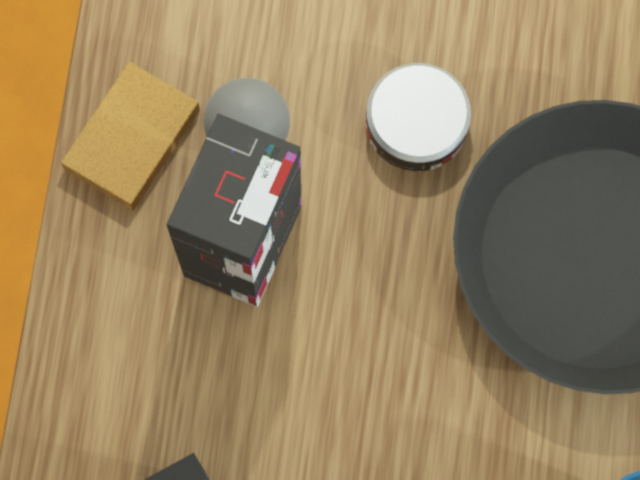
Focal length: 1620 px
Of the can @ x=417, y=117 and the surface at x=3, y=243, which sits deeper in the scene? surface at x=3, y=243
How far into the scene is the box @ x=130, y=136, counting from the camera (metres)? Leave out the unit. 1.32
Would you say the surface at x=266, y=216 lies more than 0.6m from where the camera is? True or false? True.
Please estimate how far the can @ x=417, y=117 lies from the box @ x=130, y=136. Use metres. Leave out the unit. 0.23
